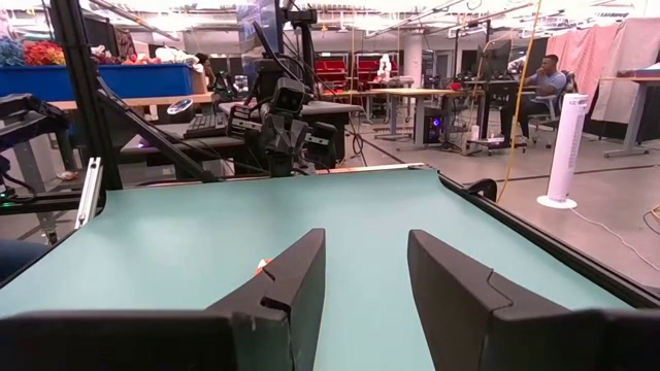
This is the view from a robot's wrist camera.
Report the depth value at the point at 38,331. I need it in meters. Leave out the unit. 0.035
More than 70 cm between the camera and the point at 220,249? no
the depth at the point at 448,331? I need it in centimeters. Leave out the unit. 7.5
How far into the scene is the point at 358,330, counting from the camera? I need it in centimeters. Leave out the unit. 36.1
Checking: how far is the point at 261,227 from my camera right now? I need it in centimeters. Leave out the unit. 57.9
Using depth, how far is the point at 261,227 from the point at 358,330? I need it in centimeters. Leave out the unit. 27.8
